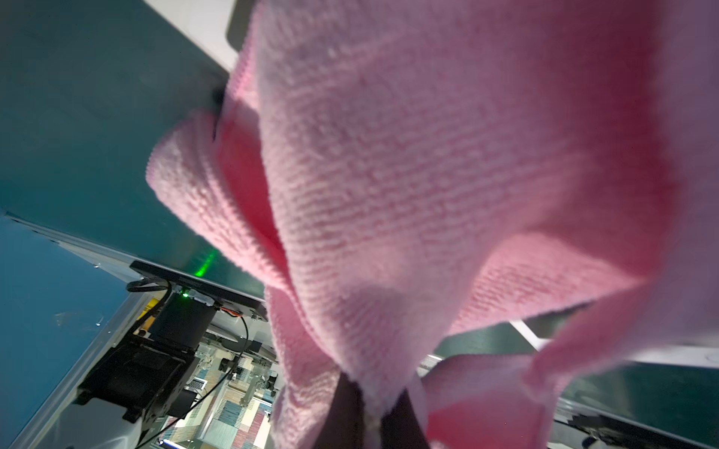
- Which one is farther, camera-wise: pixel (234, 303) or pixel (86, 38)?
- Looking at pixel (234, 303) and pixel (86, 38), the one further back is pixel (234, 303).
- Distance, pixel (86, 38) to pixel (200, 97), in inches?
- As the crow flies, pixel (86, 38) to pixel (200, 97) is 1.4 in.
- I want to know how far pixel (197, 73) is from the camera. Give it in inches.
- Seen from the camera, pixel (197, 73) lies at a depth of 3.1 in.
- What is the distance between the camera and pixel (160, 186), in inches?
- Measured from the camera, pixel (160, 186) is 3.0 in away.
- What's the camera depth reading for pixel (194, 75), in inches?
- The distance between the camera and pixel (194, 75) comes out to 3.1 in.
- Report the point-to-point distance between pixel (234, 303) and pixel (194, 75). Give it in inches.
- The Euclidean distance from pixel (234, 303) to pixel (194, 75) measures 12.2 in.
